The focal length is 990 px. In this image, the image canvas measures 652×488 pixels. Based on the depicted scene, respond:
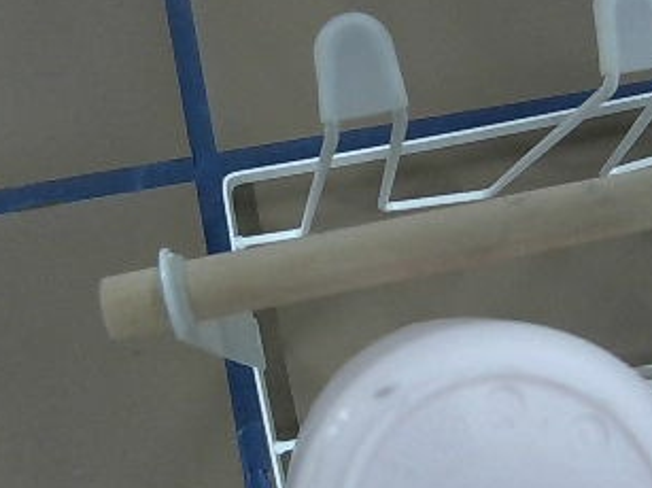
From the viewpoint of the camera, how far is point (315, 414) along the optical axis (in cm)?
14.4

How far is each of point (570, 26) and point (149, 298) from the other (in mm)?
253

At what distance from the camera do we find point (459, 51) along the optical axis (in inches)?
15.61

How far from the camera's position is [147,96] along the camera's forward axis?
400 millimetres

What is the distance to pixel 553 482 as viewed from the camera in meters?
0.131

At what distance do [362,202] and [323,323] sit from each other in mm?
50

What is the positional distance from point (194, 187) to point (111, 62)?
0.202ft

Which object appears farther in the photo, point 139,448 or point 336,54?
point 139,448

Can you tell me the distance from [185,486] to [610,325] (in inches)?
6.79

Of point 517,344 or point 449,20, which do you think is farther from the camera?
point 449,20

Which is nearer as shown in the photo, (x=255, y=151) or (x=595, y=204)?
(x=595, y=204)

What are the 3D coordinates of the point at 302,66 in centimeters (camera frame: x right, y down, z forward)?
(-0.9, -7.1, 39.9)

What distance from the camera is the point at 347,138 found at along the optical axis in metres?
0.392

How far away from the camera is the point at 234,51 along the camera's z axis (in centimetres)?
40.2

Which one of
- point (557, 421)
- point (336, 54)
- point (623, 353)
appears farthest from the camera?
point (623, 353)

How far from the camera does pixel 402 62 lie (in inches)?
15.63

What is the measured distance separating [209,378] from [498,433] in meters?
0.257

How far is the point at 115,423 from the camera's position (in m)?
0.379

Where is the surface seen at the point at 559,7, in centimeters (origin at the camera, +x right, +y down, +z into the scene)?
(9.5, -9.7, 39.8)

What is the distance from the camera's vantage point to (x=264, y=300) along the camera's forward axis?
20.9 cm

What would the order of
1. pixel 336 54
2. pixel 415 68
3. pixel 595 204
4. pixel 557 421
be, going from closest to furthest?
pixel 557 421
pixel 595 204
pixel 336 54
pixel 415 68

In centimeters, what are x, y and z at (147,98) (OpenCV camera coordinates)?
(-7.0, -5.8, 40.0)
